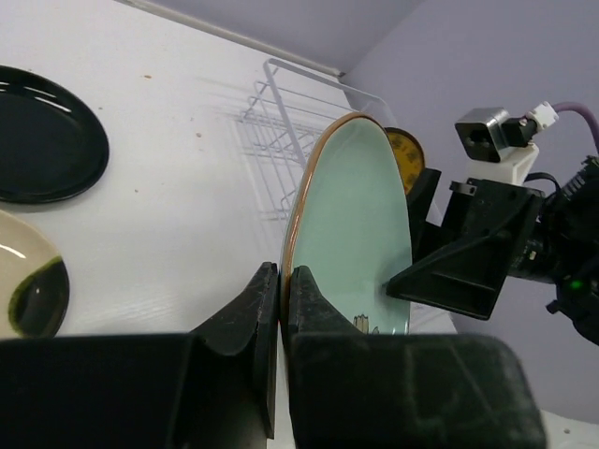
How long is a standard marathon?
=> About 42.2 kilometres
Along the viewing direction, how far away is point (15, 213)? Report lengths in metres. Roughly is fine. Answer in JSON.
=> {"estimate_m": 0.32}
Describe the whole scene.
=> A gripper's dark fingers hold a pale green plate with a brown rim above a white table. A white wire rack stands behind it, and a second black robot arm reaches in from the right. On the left are a black plate and a cream dish with a dark green and black section, and a plain grey surface is in the background.
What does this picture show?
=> A gripper holds a pale green plate with a brown rim near a white wire rack, while another robot arm is visible on the right.
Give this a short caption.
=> Robot gripper holding a plate by a rack
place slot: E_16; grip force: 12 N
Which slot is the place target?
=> E_16
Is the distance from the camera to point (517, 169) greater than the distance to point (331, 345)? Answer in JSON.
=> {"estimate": true}
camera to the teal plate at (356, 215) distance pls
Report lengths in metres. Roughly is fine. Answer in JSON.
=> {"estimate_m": 0.22}
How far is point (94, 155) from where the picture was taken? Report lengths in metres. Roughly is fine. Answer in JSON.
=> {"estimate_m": 0.38}
